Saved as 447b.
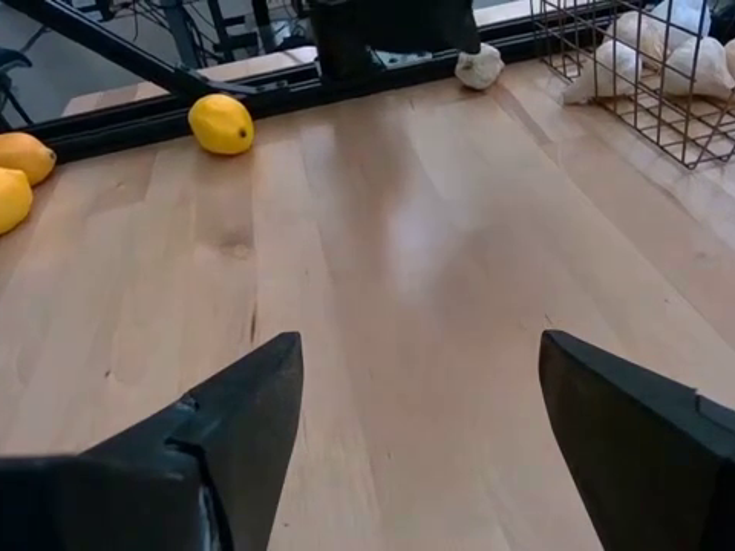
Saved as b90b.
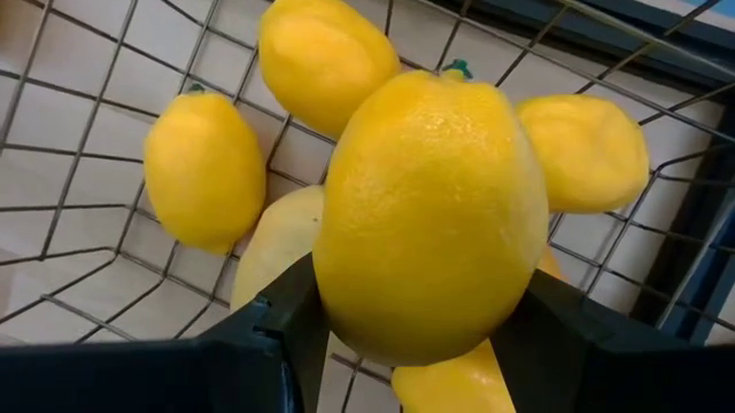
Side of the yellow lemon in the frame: left.
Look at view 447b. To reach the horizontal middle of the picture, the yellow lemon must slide right.
